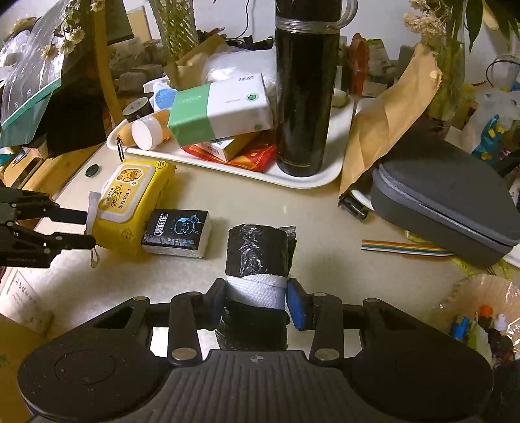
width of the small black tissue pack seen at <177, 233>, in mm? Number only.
51
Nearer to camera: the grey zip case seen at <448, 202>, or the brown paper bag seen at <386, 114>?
grey zip case
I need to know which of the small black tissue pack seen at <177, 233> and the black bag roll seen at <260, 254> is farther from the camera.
small black tissue pack
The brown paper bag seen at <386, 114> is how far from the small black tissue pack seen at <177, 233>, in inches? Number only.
10.7
